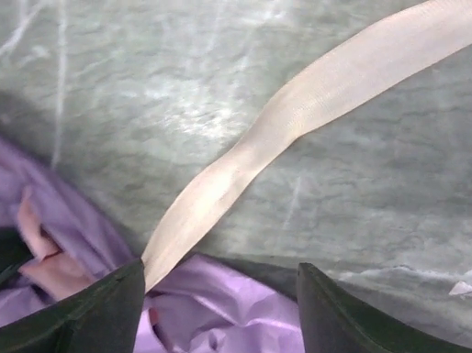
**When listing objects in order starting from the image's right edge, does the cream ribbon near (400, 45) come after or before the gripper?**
before

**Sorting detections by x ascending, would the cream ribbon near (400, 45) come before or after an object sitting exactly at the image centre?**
after

